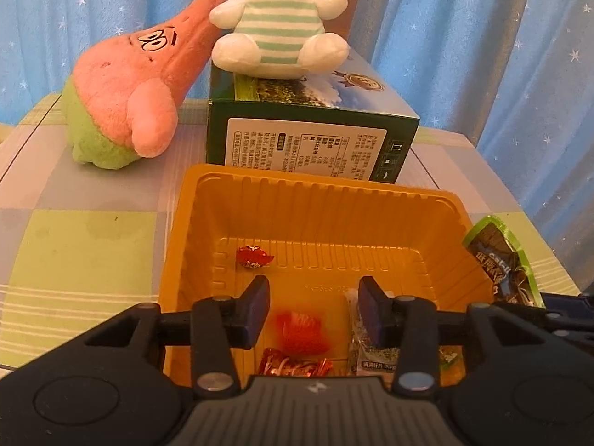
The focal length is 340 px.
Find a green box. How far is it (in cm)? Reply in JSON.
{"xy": [307, 134], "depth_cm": 30.3}
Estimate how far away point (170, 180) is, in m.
0.354
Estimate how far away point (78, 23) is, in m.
0.520
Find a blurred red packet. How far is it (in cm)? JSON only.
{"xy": [302, 329], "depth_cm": 23.6}
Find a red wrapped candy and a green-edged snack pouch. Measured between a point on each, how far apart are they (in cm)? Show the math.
Red wrapped candy: at (254, 256), depth ≈ 28.9 cm
Green-edged snack pouch: at (504, 263), depth ≈ 17.8 cm
Gap across the image ≈ 16.4 cm
Depth gap = 28.9 - 17.8 = 11.1 cm
Straight-line distance = √(gap across the image² + depth gap²) = √(16.4² + 11.1²) = 19.8 cm
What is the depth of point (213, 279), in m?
0.280
